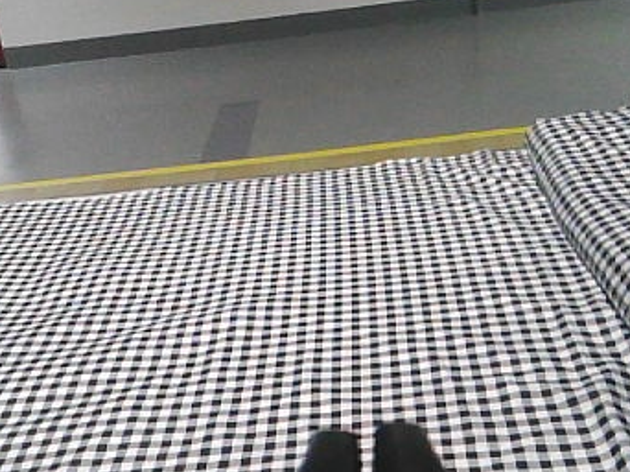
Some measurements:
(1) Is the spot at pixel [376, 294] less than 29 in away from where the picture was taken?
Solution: nope
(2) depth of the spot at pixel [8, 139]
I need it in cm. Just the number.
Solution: 370.1
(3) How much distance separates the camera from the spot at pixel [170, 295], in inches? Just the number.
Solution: 46.5
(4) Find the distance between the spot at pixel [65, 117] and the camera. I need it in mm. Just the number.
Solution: 3888
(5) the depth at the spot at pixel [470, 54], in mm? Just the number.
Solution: 3865
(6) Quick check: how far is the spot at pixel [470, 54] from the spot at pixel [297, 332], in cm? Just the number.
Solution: 303.4
